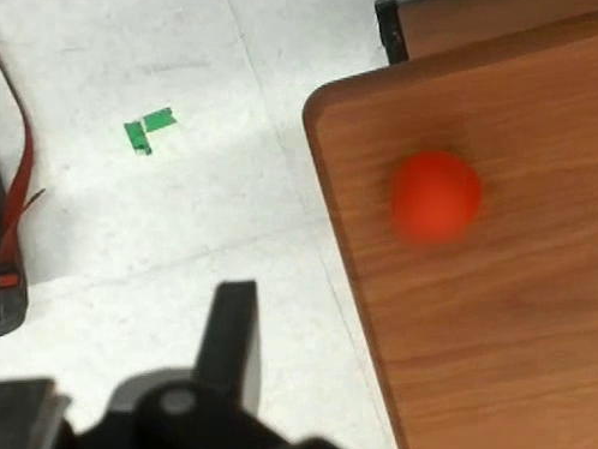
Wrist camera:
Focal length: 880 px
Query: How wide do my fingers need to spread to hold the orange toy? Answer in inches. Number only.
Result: 1.8
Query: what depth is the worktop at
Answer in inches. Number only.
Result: 17.7
